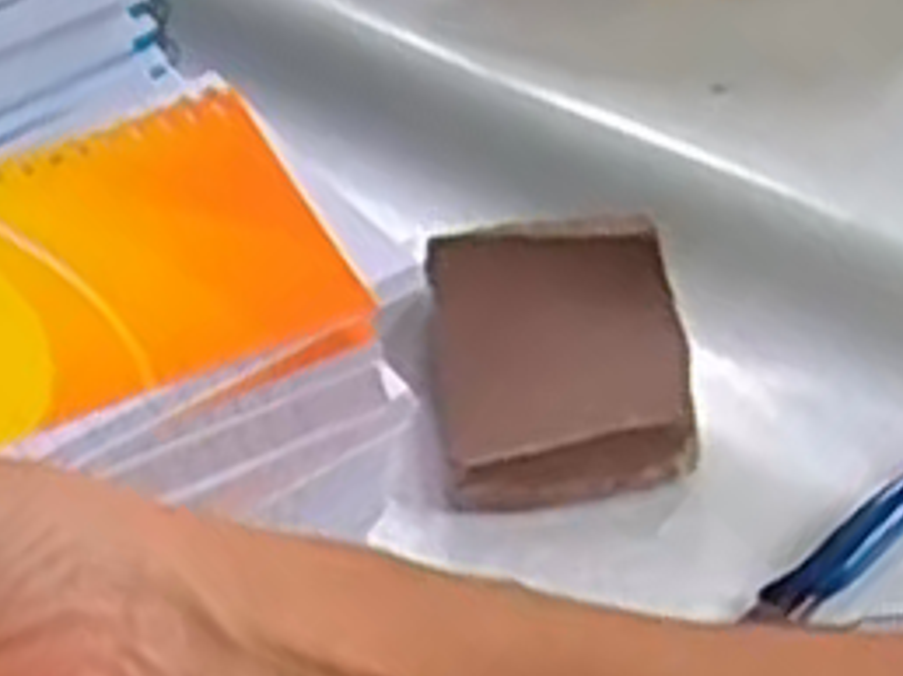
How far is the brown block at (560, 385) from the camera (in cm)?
53.1
